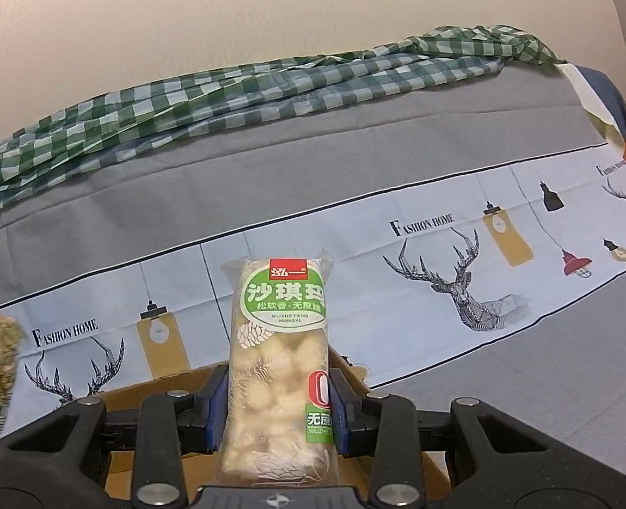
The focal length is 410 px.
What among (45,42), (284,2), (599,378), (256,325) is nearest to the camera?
(256,325)

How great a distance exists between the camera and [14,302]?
1.734 feet

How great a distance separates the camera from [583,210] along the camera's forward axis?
0.750 m

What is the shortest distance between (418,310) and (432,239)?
13.5cm

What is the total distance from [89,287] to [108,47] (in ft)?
1.695

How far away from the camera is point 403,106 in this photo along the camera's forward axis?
743 mm

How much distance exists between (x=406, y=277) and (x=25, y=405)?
26.21 inches

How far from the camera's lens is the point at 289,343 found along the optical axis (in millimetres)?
126

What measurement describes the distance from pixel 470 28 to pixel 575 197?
53.3 centimetres

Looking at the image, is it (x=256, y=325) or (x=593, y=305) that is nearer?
(x=256, y=325)

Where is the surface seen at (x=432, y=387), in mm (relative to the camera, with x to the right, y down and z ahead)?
(152, 163, 473)

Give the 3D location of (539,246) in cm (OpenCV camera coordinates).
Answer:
(43.6, -2.1, 69.4)

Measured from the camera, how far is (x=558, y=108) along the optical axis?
881 mm

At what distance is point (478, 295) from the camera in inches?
25.02

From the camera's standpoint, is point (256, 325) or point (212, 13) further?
point (212, 13)

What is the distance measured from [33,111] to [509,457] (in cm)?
92.6

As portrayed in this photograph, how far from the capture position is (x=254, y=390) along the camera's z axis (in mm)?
116

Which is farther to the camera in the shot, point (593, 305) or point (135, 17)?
point (135, 17)

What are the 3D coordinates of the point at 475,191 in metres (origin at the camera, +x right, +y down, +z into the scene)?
(0.315, -0.123, 0.736)

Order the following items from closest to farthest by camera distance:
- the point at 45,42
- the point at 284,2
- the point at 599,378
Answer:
the point at 599,378 → the point at 45,42 → the point at 284,2

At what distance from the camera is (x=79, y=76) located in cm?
68.6

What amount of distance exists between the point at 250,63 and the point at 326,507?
0.872 meters

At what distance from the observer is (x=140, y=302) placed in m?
0.579
